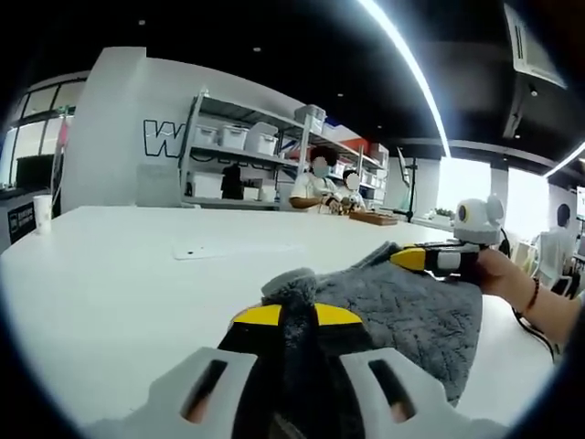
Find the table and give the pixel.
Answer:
(111,273)

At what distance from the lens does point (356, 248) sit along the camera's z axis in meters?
0.519

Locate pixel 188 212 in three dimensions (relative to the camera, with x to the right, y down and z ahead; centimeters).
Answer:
(-44.1, -2.7, 70.9)

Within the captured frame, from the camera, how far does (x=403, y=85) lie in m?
2.151

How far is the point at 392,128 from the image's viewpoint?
152.02 inches

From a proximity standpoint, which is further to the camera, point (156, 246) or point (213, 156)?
point (213, 156)

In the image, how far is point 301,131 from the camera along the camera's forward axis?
268.7 centimetres

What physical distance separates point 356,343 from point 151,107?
9.098 feet

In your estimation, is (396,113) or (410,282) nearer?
(410,282)

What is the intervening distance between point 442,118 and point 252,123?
3678 mm

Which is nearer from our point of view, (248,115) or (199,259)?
(199,259)

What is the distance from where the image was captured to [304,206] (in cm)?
154.7

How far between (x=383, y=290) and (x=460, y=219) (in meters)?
0.183

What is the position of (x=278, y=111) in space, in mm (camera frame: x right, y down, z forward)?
(-295, -1799, 2858)

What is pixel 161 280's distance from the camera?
19.7 centimetres

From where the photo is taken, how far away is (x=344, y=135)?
4.004 m

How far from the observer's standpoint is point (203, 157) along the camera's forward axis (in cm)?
226.2

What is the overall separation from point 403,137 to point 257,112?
403.7 cm
